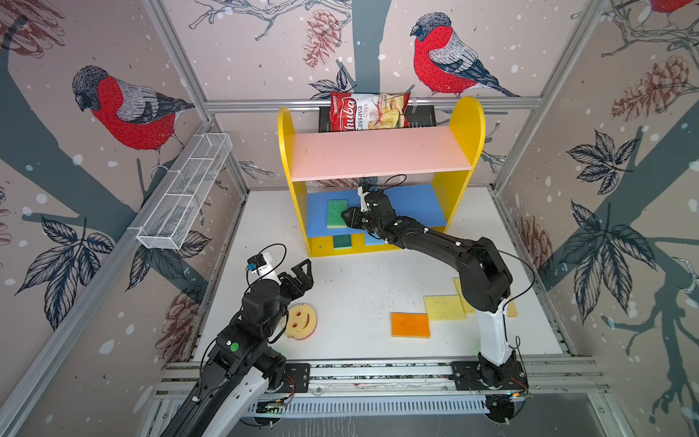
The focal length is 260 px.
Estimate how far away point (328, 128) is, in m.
0.953
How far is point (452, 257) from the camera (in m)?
0.559
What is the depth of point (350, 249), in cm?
101.3
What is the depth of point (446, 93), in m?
0.950
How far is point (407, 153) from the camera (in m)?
0.764
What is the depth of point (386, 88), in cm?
93.9
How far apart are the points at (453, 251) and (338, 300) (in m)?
0.487
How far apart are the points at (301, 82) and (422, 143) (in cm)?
47.2
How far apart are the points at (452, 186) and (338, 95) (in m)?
0.479
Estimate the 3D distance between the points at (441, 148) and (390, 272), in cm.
46.9
